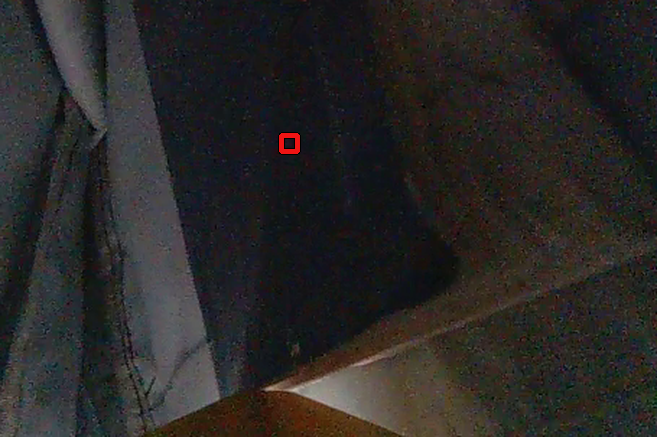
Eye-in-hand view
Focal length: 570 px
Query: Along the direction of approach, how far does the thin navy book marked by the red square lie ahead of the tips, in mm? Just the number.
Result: 57
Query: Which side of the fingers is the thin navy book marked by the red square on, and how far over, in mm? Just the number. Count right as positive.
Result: +6
